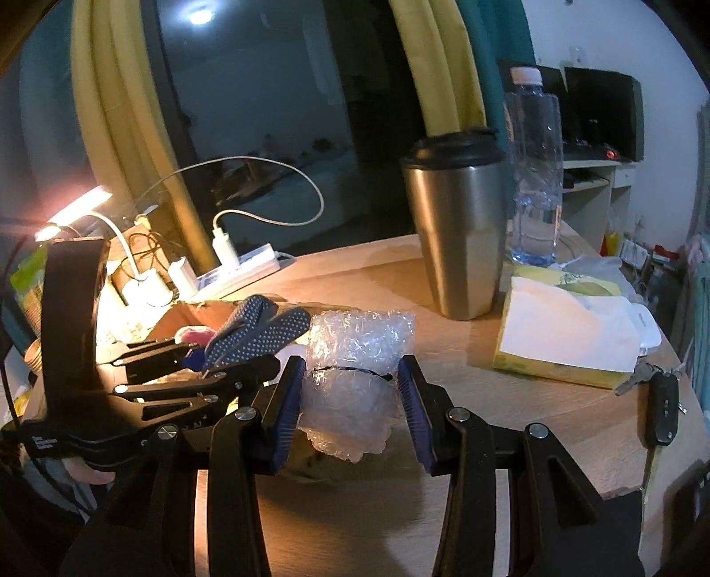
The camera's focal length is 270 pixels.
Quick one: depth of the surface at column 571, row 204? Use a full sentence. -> In this image, the depth of the surface at column 571, row 204 is roughly 824 mm.
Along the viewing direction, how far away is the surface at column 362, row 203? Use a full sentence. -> In camera coordinates, the surface at column 362, row 203 has a depth of 849 mm.
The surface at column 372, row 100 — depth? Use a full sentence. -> From the viewpoint of this photo, the surface at column 372, row 100 is 676 mm away.
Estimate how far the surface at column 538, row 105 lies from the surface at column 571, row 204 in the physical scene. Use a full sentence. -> The straight-line distance between the surface at column 571, row 204 and the surface at column 538, row 105 is 1013 mm.
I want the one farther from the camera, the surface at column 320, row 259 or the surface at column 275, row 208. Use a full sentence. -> In terms of distance to the camera, between the surface at column 320, row 259 and the surface at column 275, row 208 the larger belongs to the surface at column 275, row 208.
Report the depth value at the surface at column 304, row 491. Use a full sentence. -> In this image, the depth of the surface at column 304, row 491 is roughly 161 mm.
